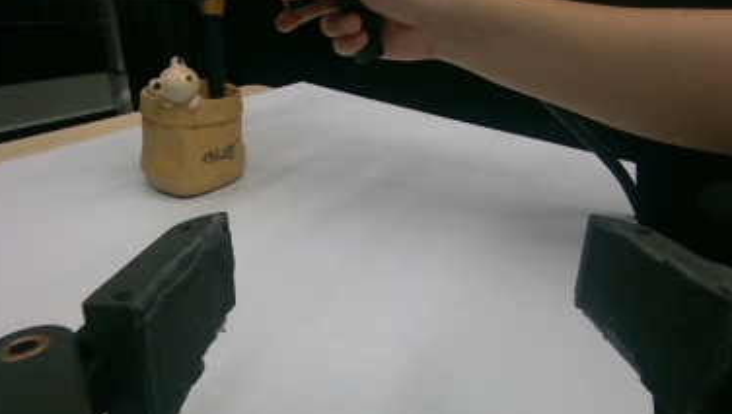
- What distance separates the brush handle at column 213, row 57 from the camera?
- Maybe 333 mm.
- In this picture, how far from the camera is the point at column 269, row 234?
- Its depth is about 313 mm.
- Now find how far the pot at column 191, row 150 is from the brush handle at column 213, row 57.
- About 76 mm apart.
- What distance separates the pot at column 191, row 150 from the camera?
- Somewhere near 326 mm.
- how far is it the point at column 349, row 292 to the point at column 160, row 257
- Looks like 199 mm.
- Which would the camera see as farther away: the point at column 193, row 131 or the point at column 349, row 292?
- It's the point at column 193, row 131.
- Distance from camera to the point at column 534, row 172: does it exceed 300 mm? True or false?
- True.
